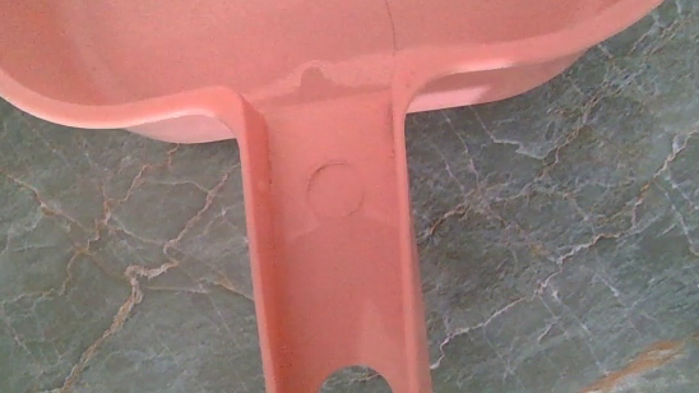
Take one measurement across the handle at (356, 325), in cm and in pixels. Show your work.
Real size ~ 2.5 cm
Edge pixels: (260, 336), (423, 319)
Size in pixels = sqrt((423 - 260)**2 + (336 - 319)**2) = 164 px
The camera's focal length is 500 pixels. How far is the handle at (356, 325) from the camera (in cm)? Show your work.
Depth = focal length * real size / size in pixels = 500 * 2.5 / 164 = 7.6 cm
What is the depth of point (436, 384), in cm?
12.5
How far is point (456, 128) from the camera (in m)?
0.119
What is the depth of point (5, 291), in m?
0.133
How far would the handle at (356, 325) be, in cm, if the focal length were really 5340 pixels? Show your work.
Depth = focal length * real size / size in pixels = 5340 * 2.5 / 164 = 81.4 cm
